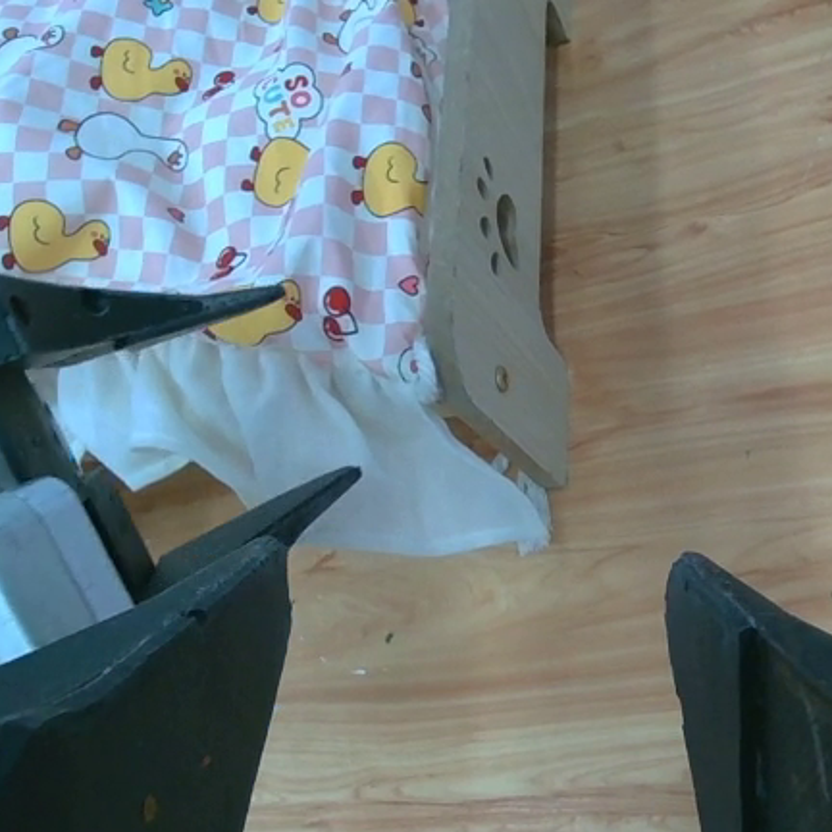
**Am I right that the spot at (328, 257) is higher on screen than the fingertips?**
yes

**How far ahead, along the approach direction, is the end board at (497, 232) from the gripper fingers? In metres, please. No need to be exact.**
0.25 metres

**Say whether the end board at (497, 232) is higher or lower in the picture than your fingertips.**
higher

